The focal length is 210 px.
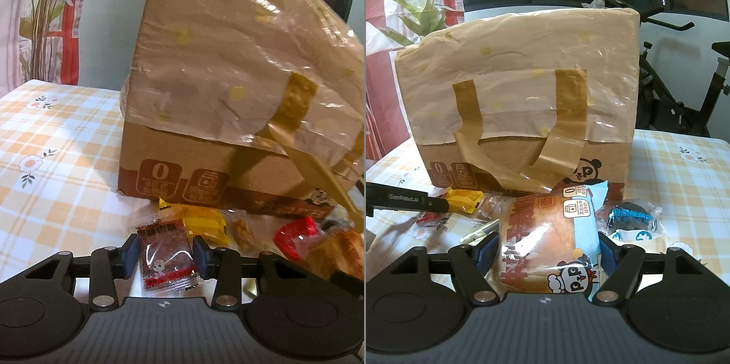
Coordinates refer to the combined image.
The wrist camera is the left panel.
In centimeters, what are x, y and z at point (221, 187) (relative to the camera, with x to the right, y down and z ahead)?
(3.6, 0.5, 18.7)

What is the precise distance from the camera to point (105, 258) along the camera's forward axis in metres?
0.087

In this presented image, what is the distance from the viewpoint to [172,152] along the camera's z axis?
0.159 meters

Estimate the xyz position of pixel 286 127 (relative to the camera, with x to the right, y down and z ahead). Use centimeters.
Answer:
(8.2, -4.3, 14.5)

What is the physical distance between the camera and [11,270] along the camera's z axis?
0.358 feet

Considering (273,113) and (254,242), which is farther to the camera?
(254,242)

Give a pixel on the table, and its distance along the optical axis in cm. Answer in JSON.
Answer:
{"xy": [15, 167], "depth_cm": 17.9}

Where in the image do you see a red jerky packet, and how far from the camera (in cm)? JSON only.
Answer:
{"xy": [166, 256], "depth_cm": 14.3}

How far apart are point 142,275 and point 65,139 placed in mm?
197

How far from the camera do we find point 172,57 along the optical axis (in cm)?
10.9

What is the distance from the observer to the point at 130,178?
177mm

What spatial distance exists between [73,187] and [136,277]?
0.360 feet

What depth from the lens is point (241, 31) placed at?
0.096 metres

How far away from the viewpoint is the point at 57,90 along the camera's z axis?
338 millimetres

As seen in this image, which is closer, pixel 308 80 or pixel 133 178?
pixel 308 80

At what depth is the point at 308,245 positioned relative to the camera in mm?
180

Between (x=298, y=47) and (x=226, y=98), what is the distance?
6.6cm

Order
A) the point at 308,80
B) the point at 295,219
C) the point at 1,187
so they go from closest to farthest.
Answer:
1. the point at 308,80
2. the point at 1,187
3. the point at 295,219

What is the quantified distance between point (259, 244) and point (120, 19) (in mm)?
1143
